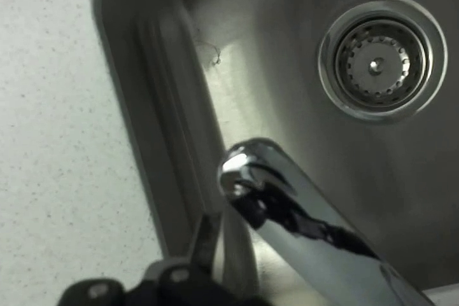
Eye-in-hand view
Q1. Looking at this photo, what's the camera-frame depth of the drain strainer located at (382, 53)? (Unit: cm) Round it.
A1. Estimated at 44 cm.

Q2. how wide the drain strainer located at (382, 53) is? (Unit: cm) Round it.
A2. Best guess: 12 cm.

